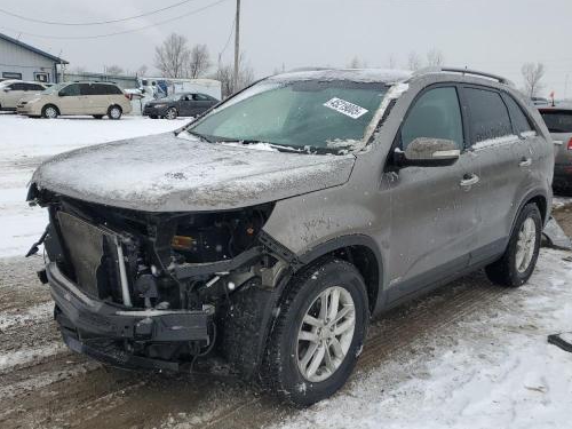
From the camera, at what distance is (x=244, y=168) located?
9.60 feet

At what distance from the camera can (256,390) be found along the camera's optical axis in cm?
328

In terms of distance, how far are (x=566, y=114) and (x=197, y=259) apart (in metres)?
9.28

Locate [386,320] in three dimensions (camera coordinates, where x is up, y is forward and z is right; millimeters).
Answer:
(-842, 4339, 792)

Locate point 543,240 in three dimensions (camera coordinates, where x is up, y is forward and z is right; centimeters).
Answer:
(-33, 672, 319)

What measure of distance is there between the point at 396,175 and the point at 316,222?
0.77 metres

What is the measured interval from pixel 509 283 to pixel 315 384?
2737 mm

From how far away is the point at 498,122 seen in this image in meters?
4.58

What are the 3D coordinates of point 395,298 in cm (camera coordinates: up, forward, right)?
(-54, 355, 71)

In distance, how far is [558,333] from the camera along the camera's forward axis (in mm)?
4116

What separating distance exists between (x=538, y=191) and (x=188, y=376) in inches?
140

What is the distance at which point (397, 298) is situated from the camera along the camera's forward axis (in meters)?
3.57

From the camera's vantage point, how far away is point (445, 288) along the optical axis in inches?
201

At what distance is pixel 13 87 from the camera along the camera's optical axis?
85.6 feet

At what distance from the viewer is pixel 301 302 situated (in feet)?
9.31

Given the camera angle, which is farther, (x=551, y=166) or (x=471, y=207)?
(x=551, y=166)

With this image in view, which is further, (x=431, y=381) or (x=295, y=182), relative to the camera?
(x=431, y=381)

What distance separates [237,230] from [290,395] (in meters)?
0.94

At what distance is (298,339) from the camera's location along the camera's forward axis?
2893 millimetres

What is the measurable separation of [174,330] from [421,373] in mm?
1736

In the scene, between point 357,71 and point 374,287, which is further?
point 357,71

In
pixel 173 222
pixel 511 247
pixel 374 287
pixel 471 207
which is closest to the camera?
pixel 173 222

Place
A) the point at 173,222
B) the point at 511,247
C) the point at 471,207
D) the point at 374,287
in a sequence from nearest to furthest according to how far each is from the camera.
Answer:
the point at 173,222 → the point at 374,287 → the point at 471,207 → the point at 511,247
